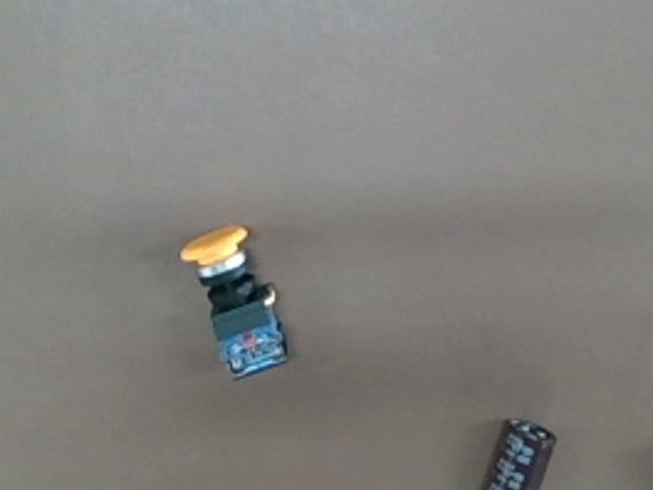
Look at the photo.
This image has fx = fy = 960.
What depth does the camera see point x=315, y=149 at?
21.4 in
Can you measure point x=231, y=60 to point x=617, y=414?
12.2 in
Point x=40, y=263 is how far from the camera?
21.7 in
